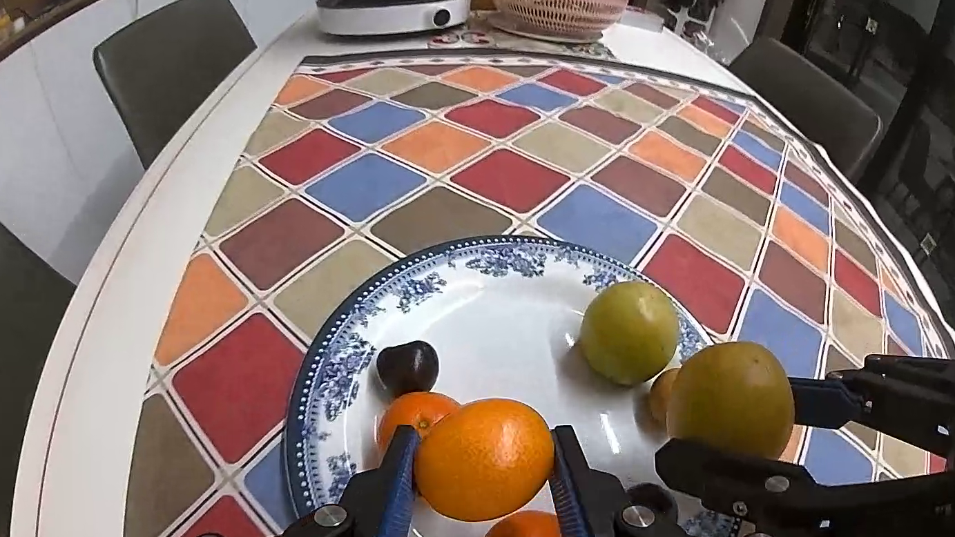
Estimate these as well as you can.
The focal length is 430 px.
<question>Can I get the width of the small orange @ (482,463)? I need it in centimeters. Just the number.</question>
<answer>3.7</answer>
<question>What's the camera depth reading for the blue-and-white plate? I need it in centimeters. Just the number.</question>
<answer>22.7</answer>
